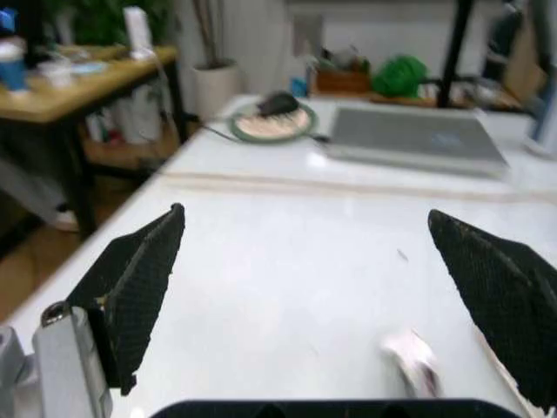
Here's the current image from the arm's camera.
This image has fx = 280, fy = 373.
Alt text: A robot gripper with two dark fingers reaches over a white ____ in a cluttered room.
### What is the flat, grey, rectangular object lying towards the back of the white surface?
A closed laptop

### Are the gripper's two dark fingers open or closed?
The gripper's fingers are open, with a wide gap between them.

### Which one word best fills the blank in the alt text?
Table

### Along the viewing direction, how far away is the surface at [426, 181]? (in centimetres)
about 48 cm

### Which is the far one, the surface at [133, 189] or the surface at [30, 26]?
the surface at [133, 189]

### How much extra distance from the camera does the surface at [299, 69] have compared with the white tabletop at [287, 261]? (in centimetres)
about 192 cm

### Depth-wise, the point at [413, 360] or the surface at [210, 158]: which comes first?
the point at [413, 360]

